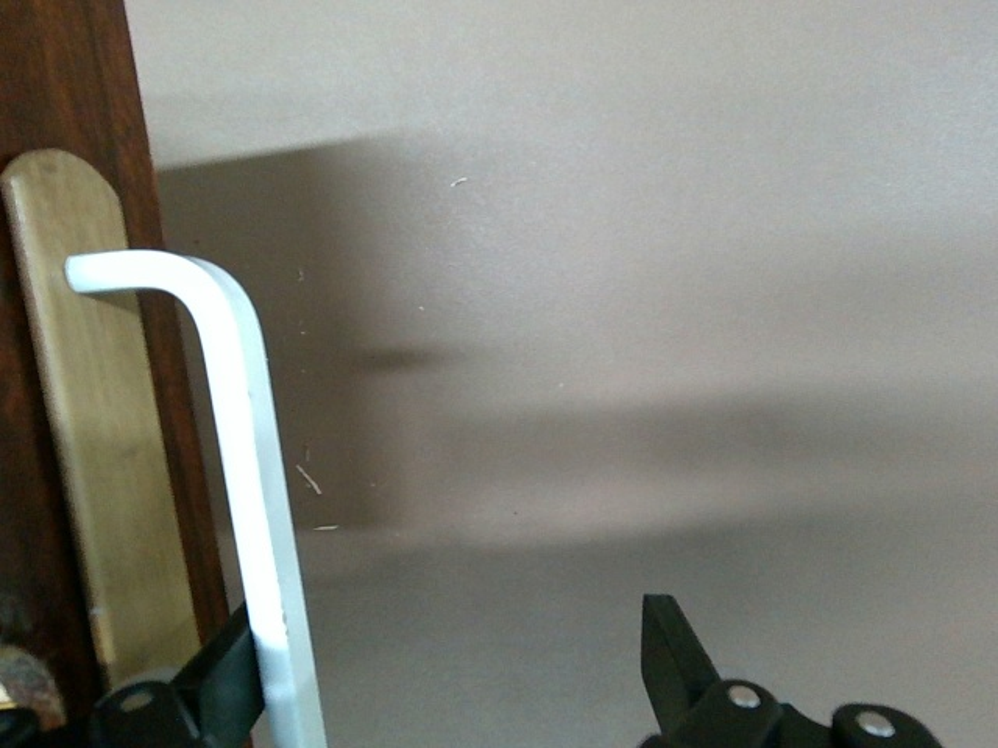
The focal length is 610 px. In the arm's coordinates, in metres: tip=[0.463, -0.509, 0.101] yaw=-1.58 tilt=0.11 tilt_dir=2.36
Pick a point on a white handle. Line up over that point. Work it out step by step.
White handle: pixel (223, 312)
Spot straight below the gripper: (499, 478)
Offset right in the picture ≈ -0.042 m
Offset up in the picture ≈ 0.083 m
Picture right, in the arm's axes = (cos(yaw), sin(yaw)) = (cos(-1.58), sin(-1.58)) = (-0.009, -1.000)
Picture up, in the arm's axes = (-sin(yaw), cos(yaw)) = (1.000, -0.009)
Move = offset right × picture right + offset up × picture up = -0.042 × (-0.009, -1.000) + 0.083 × (1.000, -0.009) = (0.083, 0.041) m
Goal = tip + move = (0.463, -0.509) + (0.083, 0.041) = (0.546, -0.468) m
Length of the move = √(0.083² + 0.041²) = 0.093 m
Lined up already (within 0.02 m)? 0.093 ≥ 0.02, so no
